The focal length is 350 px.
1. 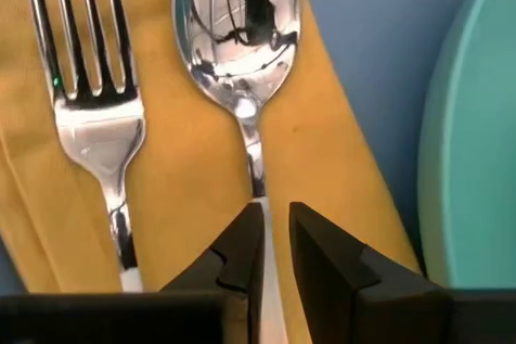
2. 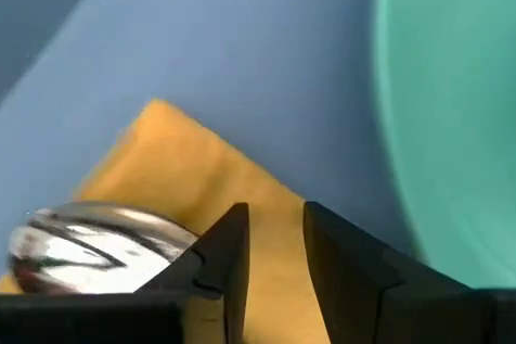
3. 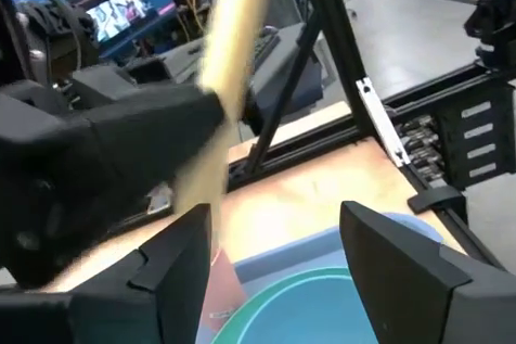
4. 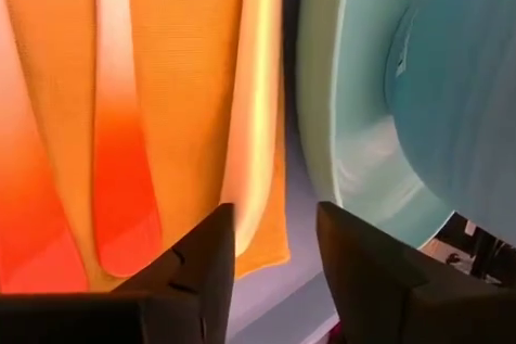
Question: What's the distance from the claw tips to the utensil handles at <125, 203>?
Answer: 1.8 in

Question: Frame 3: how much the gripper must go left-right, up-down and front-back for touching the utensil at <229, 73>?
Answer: left: 0.5 in, up: 1.6 in, forward: 0.8 in

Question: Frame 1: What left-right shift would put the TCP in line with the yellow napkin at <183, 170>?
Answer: left: 1.1 in

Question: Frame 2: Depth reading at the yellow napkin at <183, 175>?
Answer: 4.4 in

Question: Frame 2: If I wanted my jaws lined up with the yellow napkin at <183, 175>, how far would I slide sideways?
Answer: left: 1.1 in

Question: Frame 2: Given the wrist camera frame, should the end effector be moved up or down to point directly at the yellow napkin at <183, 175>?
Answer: up

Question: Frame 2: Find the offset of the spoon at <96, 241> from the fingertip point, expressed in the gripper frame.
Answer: left: 2.0 in, down: 0.1 in, back: 0.5 in

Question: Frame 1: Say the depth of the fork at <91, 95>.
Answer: 4.1 in

